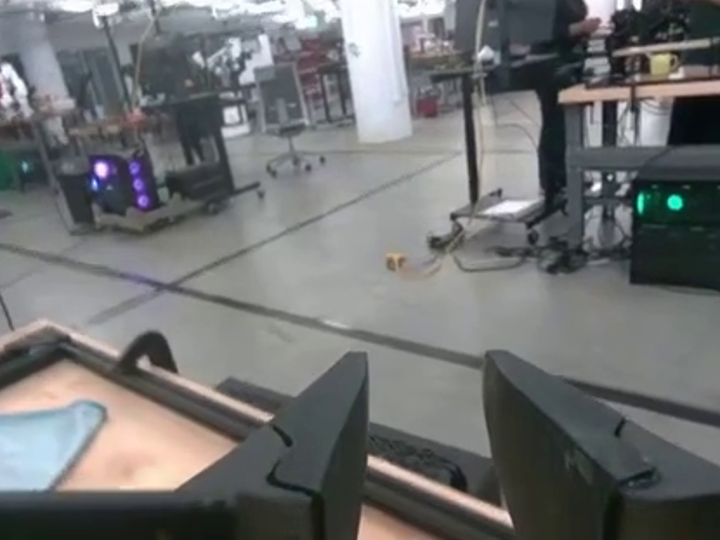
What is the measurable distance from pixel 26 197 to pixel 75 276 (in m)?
2.687

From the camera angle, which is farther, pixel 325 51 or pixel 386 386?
pixel 325 51

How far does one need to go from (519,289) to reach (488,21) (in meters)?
1.445

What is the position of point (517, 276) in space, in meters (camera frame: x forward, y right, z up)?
(2.782, 0.786, -0.035)

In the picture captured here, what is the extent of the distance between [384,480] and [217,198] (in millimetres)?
4459

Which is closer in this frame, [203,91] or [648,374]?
[648,374]

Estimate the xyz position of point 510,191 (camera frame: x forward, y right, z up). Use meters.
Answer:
(3.714, 1.003, 0.518)

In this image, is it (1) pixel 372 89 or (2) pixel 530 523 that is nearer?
(2) pixel 530 523

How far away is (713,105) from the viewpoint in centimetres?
251.9

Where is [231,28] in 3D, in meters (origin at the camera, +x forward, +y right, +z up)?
(5.050, -1.151, 2.162)

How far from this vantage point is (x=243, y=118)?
561.7 cm

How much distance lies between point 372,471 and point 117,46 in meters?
5.354

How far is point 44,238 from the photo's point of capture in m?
4.615

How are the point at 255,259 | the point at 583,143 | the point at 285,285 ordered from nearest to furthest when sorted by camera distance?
the point at 583,143, the point at 285,285, the point at 255,259

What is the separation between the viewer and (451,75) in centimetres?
306.5

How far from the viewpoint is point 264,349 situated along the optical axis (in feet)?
7.868

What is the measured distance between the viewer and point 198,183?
4550 mm

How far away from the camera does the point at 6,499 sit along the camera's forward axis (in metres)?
0.036

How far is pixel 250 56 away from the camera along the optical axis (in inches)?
199.44

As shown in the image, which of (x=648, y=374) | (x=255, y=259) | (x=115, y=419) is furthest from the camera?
(x=255, y=259)

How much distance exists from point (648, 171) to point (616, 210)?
0.473 m

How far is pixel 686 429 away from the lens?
1613mm

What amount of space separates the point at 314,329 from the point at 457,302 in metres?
0.668
